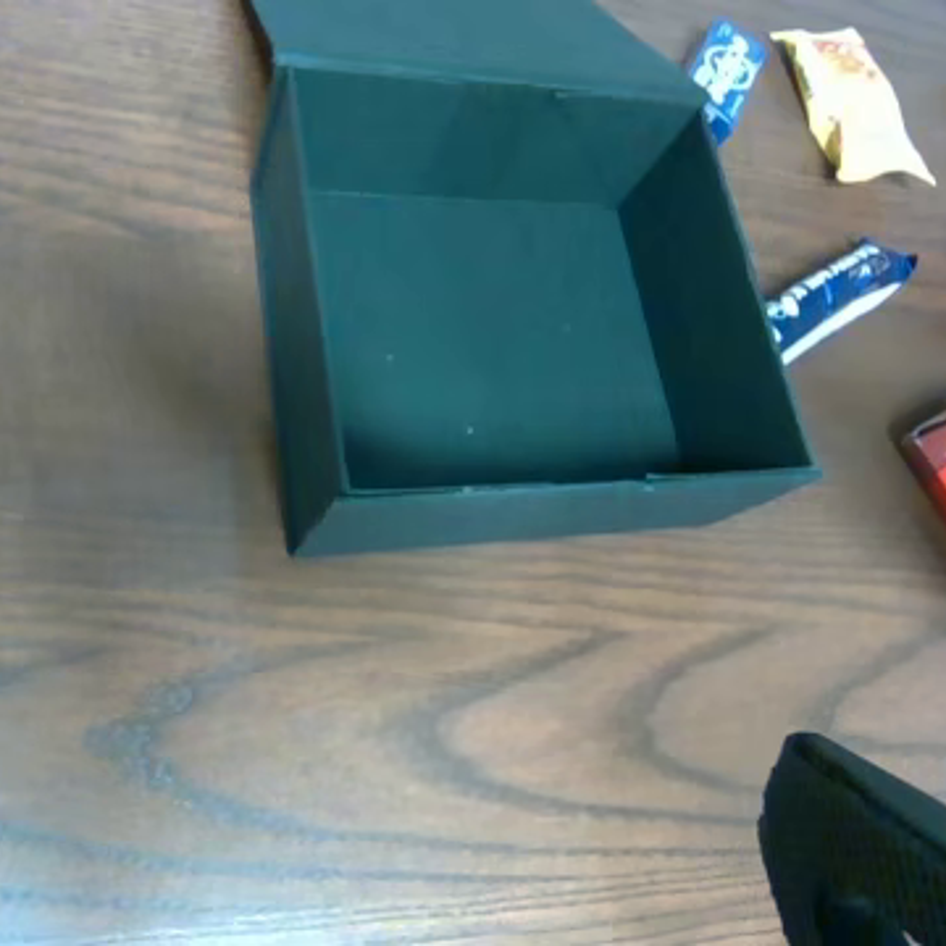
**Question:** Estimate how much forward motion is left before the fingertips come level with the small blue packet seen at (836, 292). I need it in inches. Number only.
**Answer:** 14.7

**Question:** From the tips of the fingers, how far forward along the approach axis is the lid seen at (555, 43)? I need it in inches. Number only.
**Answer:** 15.0

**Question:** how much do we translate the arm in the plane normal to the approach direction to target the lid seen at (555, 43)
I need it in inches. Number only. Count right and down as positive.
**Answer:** 3.5, -3.1

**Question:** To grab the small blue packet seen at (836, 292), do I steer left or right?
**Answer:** right

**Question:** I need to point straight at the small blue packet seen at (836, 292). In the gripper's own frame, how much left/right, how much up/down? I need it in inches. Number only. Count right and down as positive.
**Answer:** 9.7, 1.5

